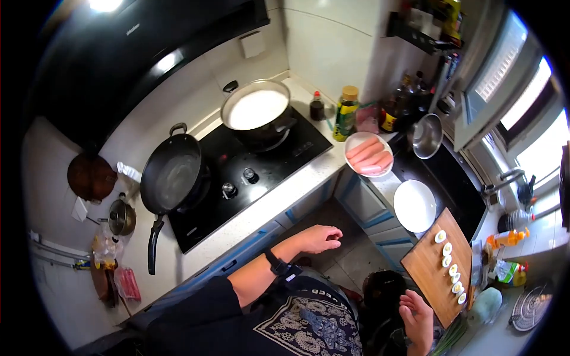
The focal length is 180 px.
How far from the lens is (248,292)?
33.6cm

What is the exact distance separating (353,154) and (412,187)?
0.863 feet

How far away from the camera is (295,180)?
666 mm

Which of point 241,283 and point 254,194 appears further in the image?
point 254,194

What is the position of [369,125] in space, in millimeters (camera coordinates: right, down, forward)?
(302, -247, 662)

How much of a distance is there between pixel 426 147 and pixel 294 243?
0.66 m

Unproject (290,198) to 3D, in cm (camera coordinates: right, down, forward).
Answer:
(-1.8, 4.5, 64.6)

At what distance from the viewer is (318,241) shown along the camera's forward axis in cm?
42.4

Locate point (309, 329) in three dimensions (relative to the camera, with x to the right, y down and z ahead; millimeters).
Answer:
(23, 233, 227)

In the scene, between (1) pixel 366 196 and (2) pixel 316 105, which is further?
(1) pixel 366 196

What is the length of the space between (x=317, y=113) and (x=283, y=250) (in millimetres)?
557

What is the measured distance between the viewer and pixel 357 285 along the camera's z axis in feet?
3.73

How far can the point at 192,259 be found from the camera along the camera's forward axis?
58.7 centimetres

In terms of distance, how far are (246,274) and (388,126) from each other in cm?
73.0

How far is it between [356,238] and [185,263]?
106.8 centimetres

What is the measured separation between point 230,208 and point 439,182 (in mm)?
1083

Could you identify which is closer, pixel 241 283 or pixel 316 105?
pixel 241 283

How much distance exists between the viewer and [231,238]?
612mm

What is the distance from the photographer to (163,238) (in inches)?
24.10

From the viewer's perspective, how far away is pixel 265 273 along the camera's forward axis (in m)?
0.38

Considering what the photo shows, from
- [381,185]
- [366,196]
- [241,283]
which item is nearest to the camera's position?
[241,283]

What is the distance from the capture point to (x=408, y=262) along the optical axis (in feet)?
1.64

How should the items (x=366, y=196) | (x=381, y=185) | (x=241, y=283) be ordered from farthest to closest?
(x=366, y=196) > (x=381, y=185) > (x=241, y=283)
